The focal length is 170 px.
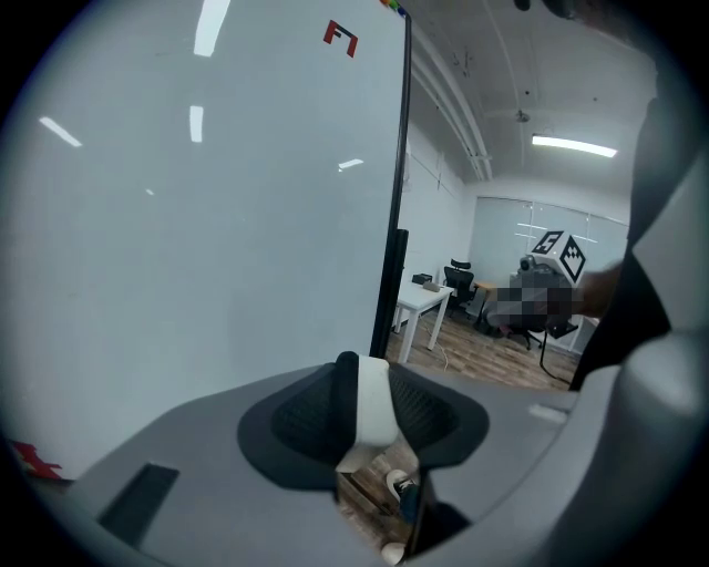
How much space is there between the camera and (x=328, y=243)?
176mm

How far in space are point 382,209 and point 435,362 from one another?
6.037 feet

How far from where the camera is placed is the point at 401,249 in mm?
256

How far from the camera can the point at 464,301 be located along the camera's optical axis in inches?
99.45

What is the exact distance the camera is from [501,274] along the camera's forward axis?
2.303 meters

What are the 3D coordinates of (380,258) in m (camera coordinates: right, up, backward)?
(0.036, 0.035, -0.245)

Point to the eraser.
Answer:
(372, 401)

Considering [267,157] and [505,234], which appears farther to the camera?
[505,234]

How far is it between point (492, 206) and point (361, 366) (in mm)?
3606

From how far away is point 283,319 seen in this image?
0.161 meters

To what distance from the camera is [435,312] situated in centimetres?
275.5

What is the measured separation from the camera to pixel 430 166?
1.819 meters

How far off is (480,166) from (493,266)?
5.699 ft

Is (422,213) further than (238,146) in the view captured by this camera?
Yes

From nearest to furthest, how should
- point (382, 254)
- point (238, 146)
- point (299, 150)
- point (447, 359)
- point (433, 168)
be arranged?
point (238, 146) → point (299, 150) → point (382, 254) → point (447, 359) → point (433, 168)

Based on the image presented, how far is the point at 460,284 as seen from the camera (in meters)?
2.420

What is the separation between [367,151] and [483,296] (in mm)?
3147

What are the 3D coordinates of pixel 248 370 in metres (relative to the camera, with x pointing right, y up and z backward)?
(-0.111, -0.092, -0.144)
